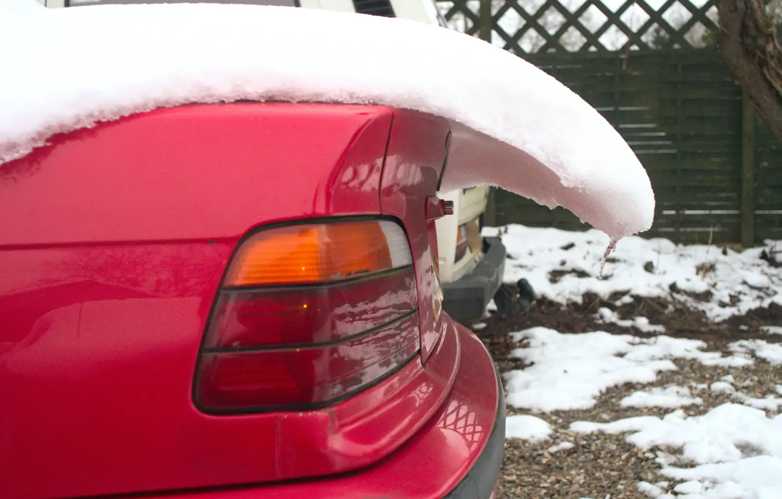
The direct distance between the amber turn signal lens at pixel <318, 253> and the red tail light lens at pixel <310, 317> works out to 0.059 meters.
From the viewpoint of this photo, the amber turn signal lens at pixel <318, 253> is 0.768 meters away.
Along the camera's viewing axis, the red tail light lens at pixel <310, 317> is 0.767 meters out.
